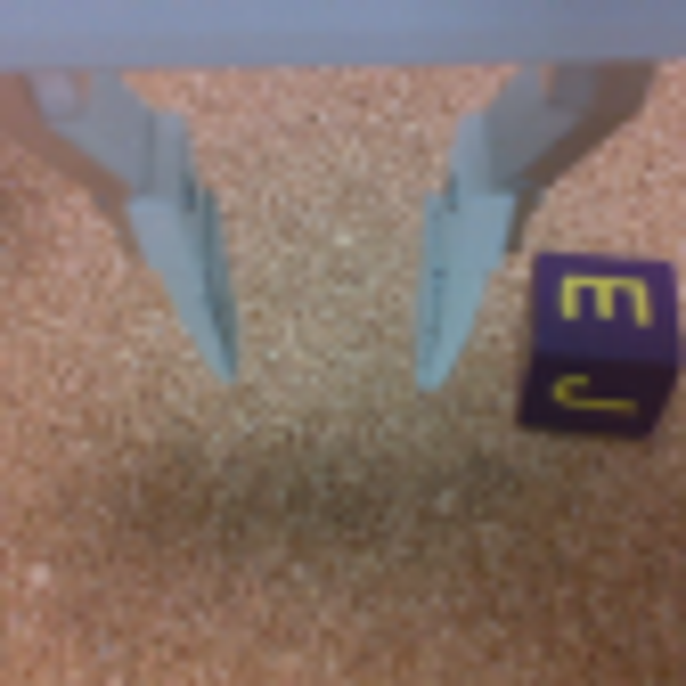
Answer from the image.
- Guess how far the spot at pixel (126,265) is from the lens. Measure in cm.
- 27.5 cm
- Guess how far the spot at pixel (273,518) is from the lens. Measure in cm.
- 22.1 cm
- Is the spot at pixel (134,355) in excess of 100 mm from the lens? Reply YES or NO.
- YES
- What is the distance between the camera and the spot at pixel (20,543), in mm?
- 220 mm
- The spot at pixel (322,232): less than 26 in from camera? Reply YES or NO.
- YES
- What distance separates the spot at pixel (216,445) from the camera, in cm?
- 23.4 cm
